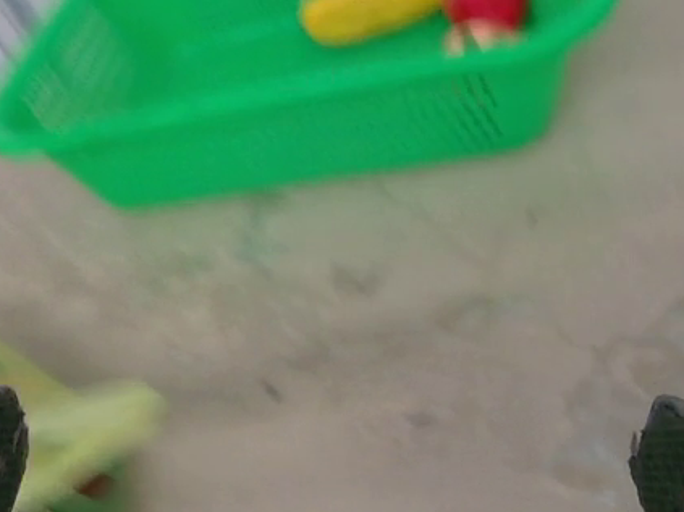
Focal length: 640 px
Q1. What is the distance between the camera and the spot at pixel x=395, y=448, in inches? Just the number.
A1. 11.2

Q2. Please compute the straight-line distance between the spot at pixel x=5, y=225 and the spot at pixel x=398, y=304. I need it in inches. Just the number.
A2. 12.5

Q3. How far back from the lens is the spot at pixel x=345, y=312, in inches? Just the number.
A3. 13.3

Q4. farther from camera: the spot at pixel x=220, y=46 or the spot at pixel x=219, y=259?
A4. spot at pixel x=220, y=46

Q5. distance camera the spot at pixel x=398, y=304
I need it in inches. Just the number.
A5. 13.1

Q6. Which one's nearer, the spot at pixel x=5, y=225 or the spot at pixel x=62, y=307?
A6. spot at pixel x=62, y=307

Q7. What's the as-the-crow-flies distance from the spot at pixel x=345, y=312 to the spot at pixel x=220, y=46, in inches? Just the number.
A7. 12.2

